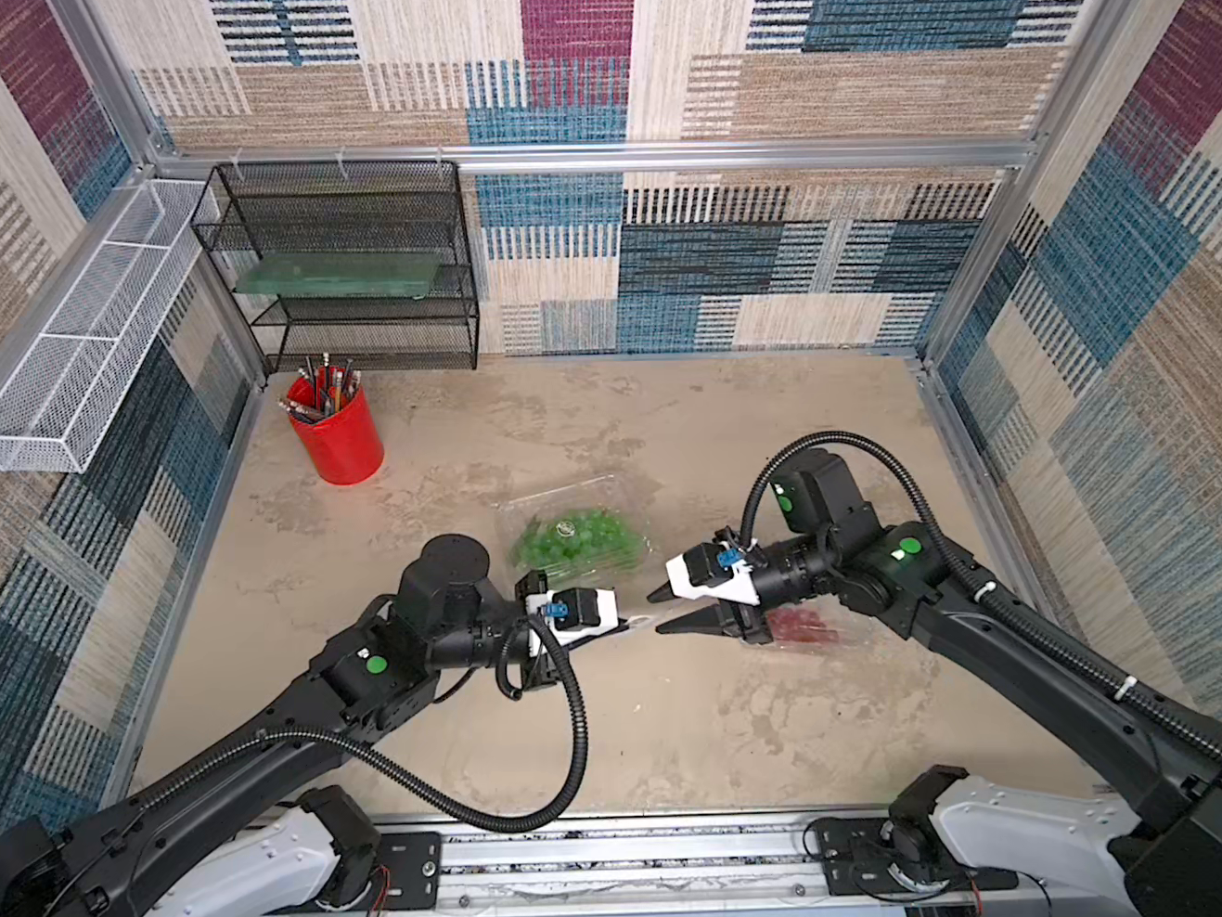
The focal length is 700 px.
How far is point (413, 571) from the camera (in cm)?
55.5
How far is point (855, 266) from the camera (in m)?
1.14
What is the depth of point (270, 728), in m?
0.51
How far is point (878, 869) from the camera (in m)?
0.74
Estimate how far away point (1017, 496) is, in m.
1.06
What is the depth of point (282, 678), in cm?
53.9
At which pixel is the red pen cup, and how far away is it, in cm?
(331, 416), 97.1 cm
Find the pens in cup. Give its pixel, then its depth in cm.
(324, 392), 100.8 cm
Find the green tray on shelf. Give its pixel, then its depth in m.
(289, 275), 1.000 m
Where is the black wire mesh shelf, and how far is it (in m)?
(321, 259), 1.092 m
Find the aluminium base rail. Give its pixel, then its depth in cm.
(738, 887), 74.1 cm
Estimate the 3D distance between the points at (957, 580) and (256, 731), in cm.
52.3
